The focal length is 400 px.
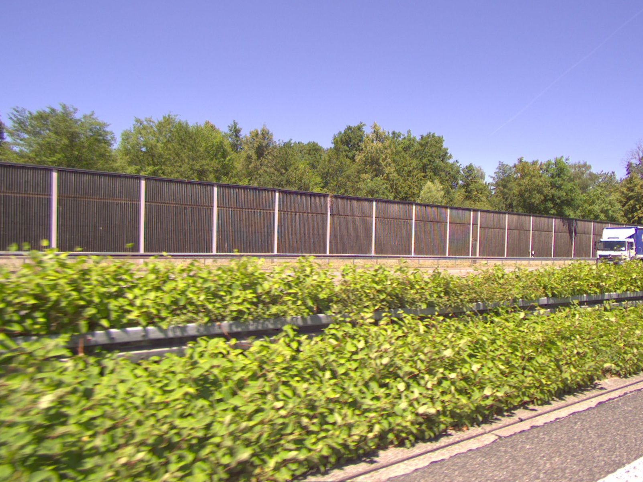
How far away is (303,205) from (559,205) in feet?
116

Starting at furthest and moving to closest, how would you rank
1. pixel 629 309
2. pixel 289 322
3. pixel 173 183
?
pixel 173 183 → pixel 629 309 → pixel 289 322

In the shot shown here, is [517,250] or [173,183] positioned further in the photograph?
[517,250]

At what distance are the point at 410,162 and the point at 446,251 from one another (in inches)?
759

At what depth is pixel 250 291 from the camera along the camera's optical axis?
389 centimetres

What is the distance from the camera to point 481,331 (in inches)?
188

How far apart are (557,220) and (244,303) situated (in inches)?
1864

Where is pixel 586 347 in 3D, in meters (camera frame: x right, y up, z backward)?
(3.09, -1.20, -4.59)

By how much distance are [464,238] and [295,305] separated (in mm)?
34048

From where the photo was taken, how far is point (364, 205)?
29.6 m

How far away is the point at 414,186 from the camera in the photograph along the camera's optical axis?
154 feet

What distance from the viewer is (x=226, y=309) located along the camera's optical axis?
366 cm

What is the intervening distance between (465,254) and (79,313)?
32254mm

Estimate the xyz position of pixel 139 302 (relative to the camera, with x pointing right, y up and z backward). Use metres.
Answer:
(-1.53, -0.50, -3.33)

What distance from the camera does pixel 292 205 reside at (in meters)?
26.6

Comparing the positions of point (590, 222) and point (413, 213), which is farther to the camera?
point (590, 222)

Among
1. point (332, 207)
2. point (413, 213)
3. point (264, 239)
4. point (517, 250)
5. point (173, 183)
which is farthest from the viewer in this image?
point (517, 250)

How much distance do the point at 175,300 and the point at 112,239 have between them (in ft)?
66.3

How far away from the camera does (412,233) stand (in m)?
32.1

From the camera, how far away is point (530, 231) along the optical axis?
40323 mm

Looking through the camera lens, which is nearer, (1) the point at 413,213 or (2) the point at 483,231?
(1) the point at 413,213

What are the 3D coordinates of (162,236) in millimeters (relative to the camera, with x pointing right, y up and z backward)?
(-9001, 224, -22510)

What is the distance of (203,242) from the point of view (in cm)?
2365
